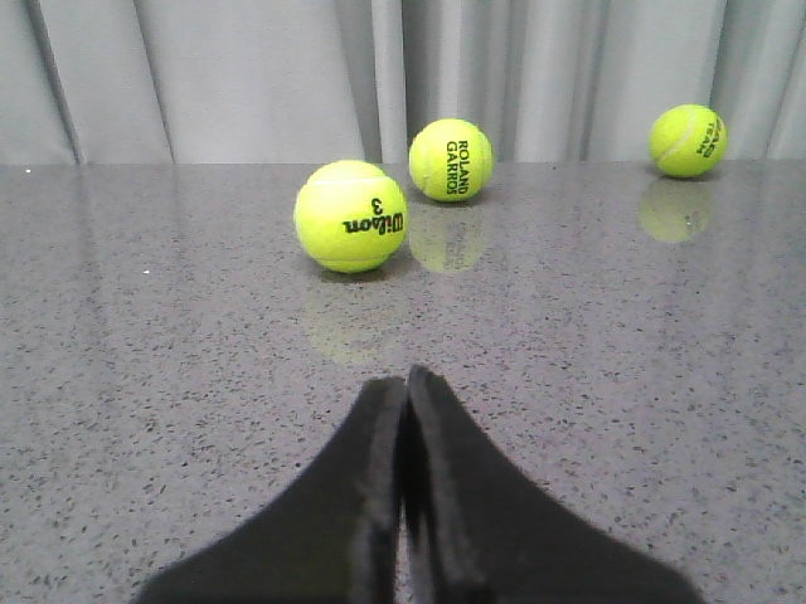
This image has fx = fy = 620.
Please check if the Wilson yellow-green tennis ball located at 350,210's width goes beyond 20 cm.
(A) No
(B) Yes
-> (A)
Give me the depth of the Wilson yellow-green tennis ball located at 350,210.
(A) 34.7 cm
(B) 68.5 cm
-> (A)
